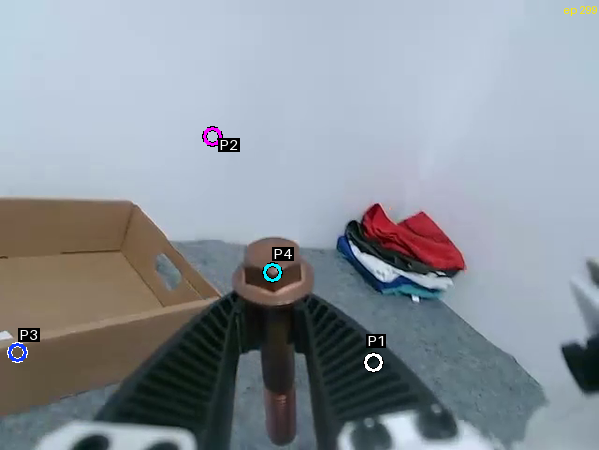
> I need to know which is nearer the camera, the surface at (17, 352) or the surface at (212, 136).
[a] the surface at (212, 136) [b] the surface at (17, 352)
[b]
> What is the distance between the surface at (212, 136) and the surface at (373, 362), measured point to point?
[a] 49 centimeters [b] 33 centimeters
[a]
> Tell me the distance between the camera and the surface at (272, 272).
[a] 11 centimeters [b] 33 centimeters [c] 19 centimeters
[a]
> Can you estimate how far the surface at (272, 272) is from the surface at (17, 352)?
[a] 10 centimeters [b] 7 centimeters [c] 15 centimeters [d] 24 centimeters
[d]
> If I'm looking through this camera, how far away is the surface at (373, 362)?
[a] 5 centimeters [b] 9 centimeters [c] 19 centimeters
[b]
